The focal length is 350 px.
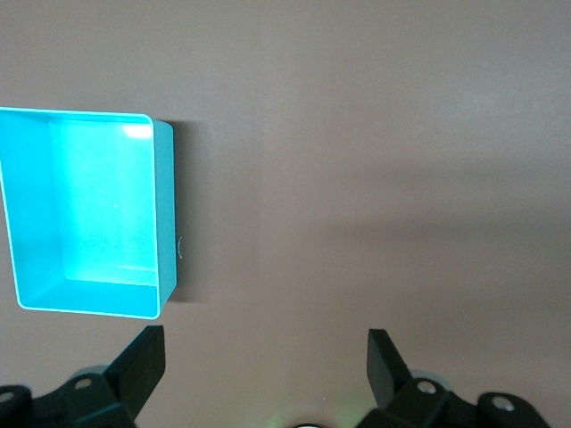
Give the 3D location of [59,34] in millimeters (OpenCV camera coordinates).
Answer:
(-379, -304, 567)

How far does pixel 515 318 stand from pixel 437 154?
1.116ft

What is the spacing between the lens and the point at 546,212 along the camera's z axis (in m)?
0.585

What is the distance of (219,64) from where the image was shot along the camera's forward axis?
1.849 feet

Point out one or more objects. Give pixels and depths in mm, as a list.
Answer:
- teal bin (165, 214): 575 mm

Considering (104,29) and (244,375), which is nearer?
(104,29)

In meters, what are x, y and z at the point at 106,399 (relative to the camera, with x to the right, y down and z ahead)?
(-0.051, 0.051, 0.096)

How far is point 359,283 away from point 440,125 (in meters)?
0.303

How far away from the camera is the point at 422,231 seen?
1.982 ft

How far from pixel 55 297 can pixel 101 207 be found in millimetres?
174

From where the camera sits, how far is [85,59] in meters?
0.573

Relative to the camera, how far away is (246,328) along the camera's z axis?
66.3cm

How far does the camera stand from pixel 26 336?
27.34 inches

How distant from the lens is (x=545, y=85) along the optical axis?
1.780 feet

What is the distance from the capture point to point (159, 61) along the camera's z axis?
568mm

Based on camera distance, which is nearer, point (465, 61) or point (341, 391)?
point (465, 61)

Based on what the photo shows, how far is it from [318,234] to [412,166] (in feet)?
0.649

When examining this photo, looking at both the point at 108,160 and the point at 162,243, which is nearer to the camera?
the point at 162,243
